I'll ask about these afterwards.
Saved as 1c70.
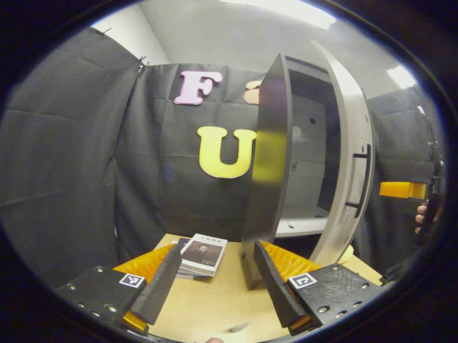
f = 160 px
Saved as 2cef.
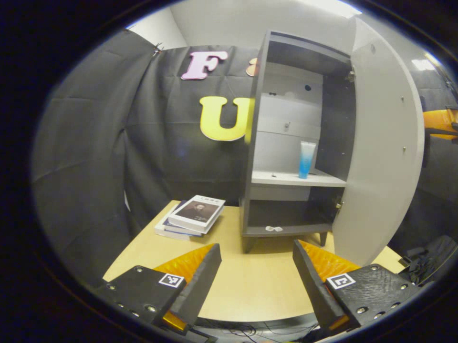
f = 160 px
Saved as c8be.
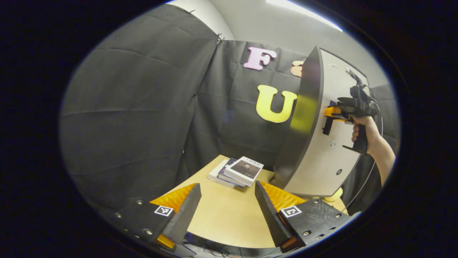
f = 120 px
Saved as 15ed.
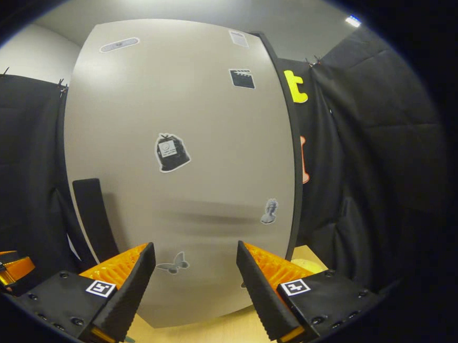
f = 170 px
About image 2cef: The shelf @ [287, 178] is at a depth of 0.448 metres.
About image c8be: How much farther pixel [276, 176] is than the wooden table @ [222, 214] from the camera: 0.206 metres.
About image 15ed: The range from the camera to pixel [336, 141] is 0.933 metres.
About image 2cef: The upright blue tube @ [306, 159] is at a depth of 0.444 metres.
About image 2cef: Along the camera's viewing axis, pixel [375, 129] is 0.265 metres out.
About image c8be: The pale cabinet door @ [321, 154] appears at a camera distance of 0.339 metres.
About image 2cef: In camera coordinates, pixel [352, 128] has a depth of 0.397 metres.
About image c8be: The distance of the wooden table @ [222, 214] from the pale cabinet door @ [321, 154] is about 0.507 metres.
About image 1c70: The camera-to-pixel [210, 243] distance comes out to 0.633 metres.
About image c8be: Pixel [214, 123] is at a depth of 0.934 metres.
